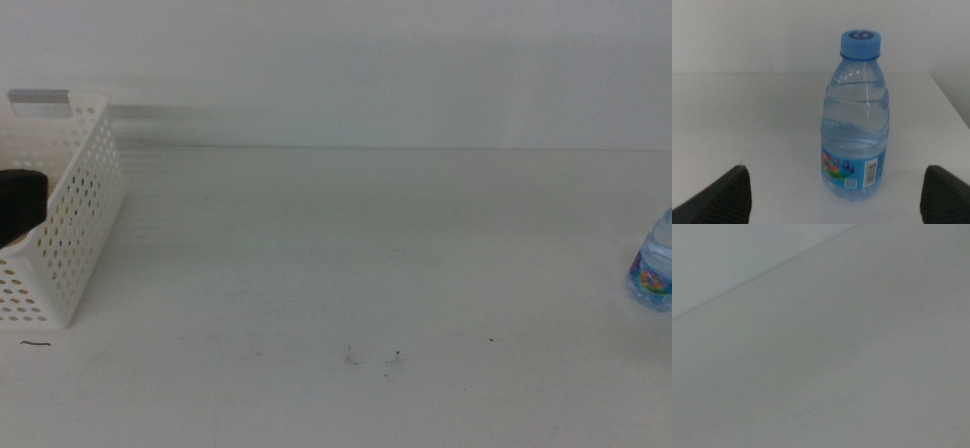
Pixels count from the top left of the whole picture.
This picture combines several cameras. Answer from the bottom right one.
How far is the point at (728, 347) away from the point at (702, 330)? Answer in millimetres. 46 mm.
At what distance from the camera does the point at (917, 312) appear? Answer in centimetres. 72.2 cm.
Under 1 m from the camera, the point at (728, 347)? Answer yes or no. Yes.
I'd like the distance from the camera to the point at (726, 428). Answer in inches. 24.5 in.
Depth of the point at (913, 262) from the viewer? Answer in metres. 0.786 m.
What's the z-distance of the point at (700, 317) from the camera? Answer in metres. 0.753 m.
